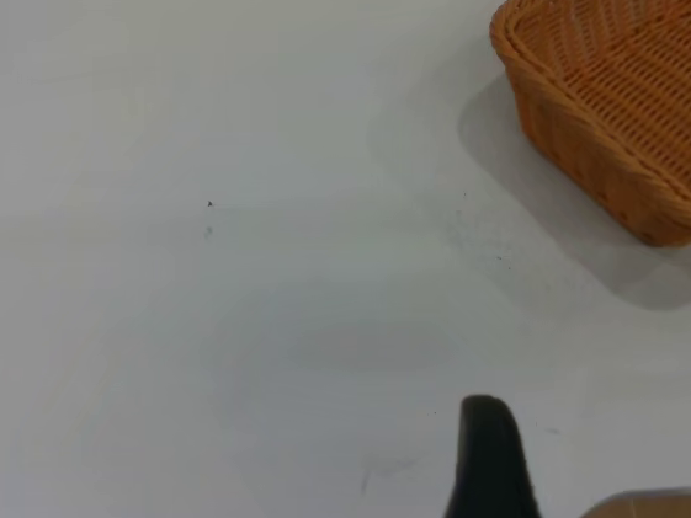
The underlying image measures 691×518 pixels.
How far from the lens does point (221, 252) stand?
49.2 centimetres

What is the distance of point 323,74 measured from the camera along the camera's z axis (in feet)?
1.816

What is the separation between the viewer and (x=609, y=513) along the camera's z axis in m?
0.413

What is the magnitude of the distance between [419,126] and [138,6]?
239 millimetres

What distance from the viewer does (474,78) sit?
0.547m

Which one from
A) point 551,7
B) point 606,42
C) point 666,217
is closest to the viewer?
point 666,217

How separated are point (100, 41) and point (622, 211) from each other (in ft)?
1.288

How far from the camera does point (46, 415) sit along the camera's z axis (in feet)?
1.465

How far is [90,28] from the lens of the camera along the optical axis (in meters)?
0.581

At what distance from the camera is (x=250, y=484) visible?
0.424 meters

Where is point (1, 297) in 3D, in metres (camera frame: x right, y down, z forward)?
(-0.214, 0.024, 0.482)

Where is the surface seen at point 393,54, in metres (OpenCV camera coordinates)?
(0.035, -0.150, 0.560)

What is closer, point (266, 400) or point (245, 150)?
point (266, 400)

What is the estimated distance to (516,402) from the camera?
0.439 m

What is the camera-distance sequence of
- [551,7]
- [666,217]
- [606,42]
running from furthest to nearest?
[606,42]
[551,7]
[666,217]

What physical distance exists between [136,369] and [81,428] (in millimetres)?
44

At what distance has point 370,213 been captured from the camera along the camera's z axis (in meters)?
0.501

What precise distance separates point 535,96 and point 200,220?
0.226 metres

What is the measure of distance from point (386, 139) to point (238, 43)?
139mm

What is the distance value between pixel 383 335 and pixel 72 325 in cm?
19.2

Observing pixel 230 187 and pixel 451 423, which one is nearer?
pixel 451 423

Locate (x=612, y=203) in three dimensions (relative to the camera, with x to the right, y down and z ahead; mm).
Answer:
(166, -34, 468)

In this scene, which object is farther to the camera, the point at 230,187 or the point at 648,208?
the point at 230,187
